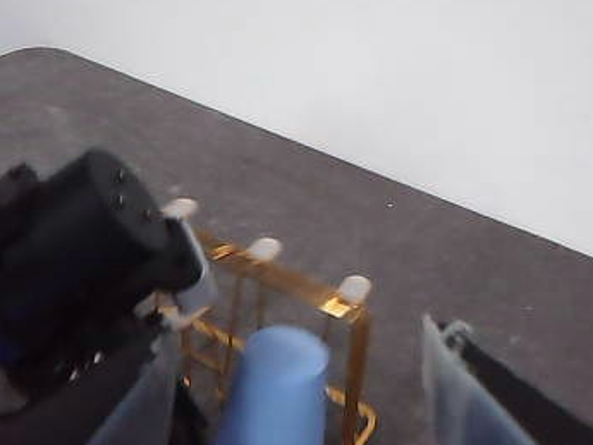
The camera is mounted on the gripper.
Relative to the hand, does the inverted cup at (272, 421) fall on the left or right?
Left.
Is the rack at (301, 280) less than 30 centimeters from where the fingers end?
No.
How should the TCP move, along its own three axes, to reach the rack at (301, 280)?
0.9 centimeters to the left, 17.5 centimeters down, 36.6 centimeters forward.
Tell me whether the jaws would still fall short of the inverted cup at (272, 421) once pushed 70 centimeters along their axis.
No.
